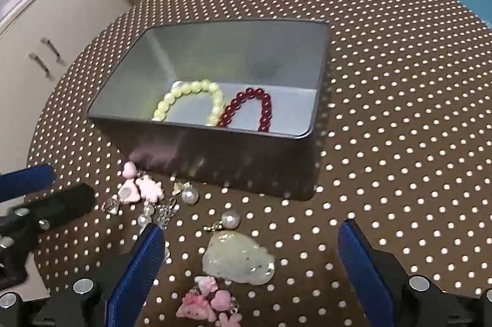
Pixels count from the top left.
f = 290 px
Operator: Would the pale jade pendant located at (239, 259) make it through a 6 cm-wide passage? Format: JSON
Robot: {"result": true}
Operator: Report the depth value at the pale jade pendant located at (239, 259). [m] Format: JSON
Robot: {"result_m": 0.156}
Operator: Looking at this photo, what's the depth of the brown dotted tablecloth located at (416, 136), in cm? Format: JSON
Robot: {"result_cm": 18.3}
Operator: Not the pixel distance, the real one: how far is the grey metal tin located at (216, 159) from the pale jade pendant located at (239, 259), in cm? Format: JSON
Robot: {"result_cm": 5.8}
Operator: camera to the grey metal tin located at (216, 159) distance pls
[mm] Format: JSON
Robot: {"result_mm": 162}
